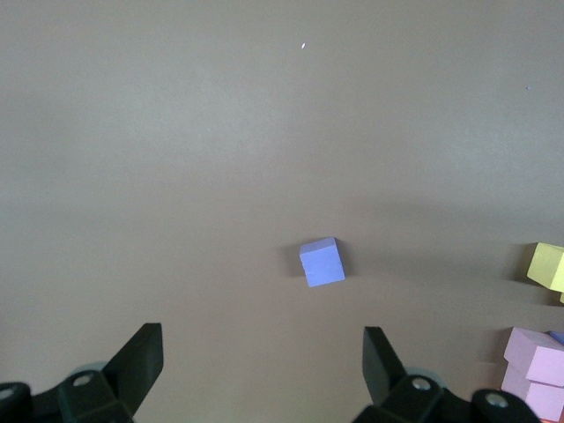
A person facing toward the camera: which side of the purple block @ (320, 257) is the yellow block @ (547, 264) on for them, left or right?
left
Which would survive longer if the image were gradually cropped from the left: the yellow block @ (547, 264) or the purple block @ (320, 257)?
the yellow block
